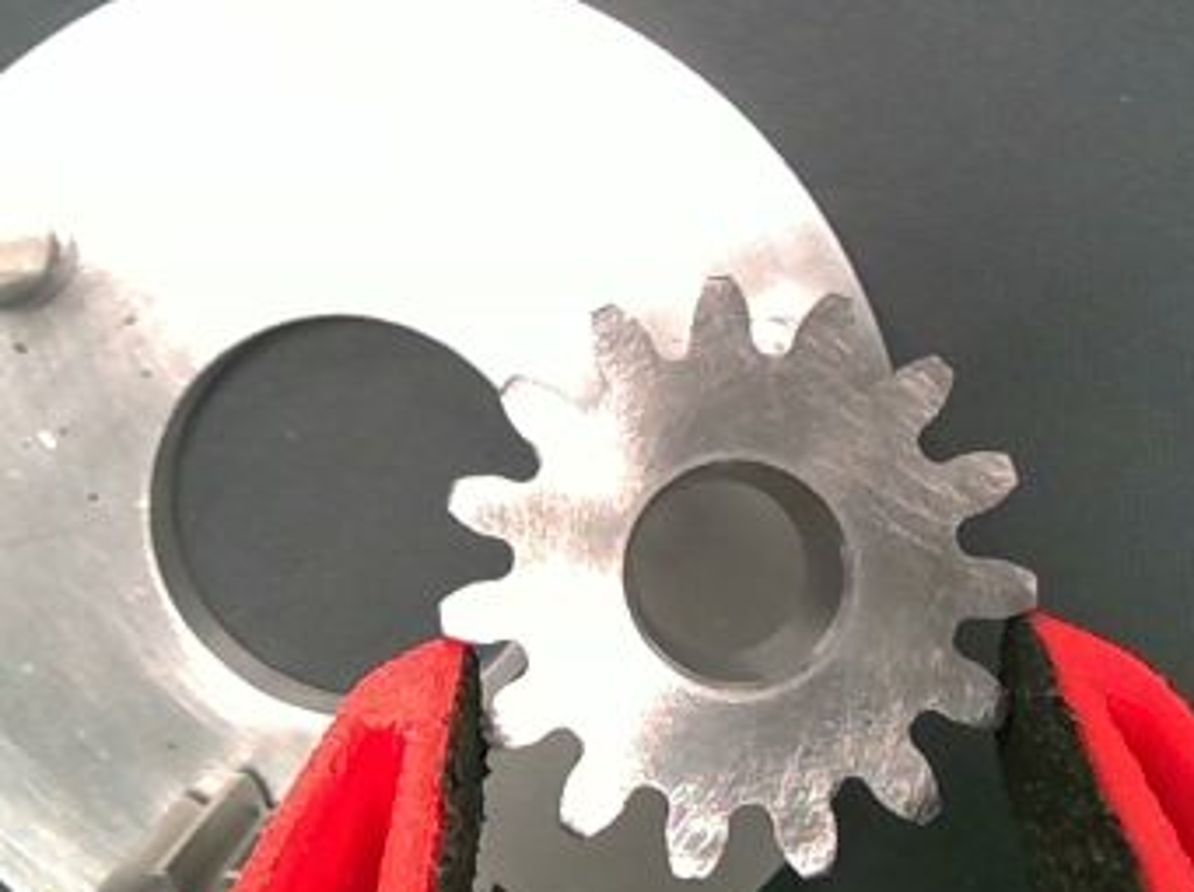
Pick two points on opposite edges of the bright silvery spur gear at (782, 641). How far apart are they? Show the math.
Actual size: about 3.6 cm
Endpoints: (599, 367), (896, 812)
Size in pixels = sqrt((896 - 599)^2 + (812 - 367)^2) = 535 px
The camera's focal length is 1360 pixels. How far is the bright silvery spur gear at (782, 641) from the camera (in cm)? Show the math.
Distance from the camera = focal length * actual size / size in pixels = 1360 * 3.6 / 535 = 9.2 cm
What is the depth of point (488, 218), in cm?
15.9
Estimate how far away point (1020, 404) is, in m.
0.164
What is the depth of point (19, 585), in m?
0.168
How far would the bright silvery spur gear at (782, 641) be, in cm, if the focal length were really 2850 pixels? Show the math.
Distance from the camera = focal length * actual size / size in pixels = 2850 * 3.6 / 535 = 19.2 cm
